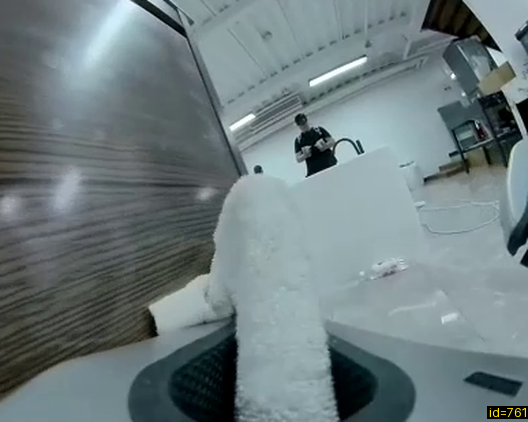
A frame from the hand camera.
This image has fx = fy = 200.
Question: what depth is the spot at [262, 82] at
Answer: ~383 centimeters

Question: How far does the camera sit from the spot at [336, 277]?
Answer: ~106 centimeters

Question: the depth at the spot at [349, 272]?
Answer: ~103 centimeters

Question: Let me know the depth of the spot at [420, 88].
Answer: ~376 centimeters

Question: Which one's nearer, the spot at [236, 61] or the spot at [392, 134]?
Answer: The spot at [236, 61]

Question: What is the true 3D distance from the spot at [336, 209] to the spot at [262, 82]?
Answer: ~382 centimeters

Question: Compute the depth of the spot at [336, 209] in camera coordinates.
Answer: ~106 centimeters

